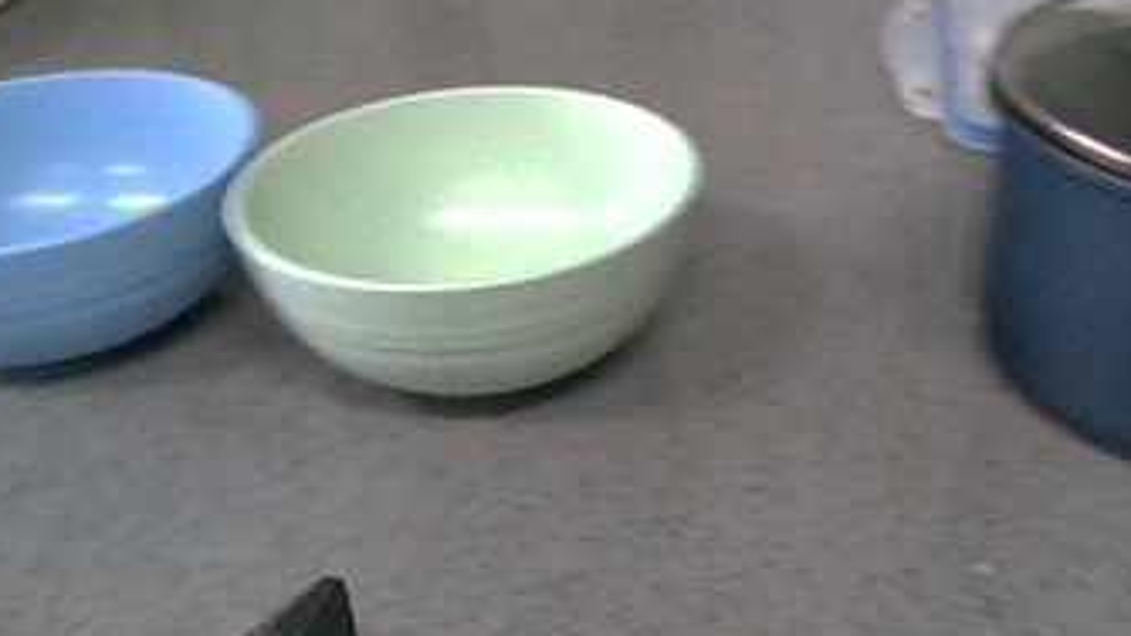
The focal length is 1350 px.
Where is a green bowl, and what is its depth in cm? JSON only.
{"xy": [455, 238], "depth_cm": 45.3}
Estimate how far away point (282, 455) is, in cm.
37.1
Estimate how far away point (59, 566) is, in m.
0.33
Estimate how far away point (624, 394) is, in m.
0.40
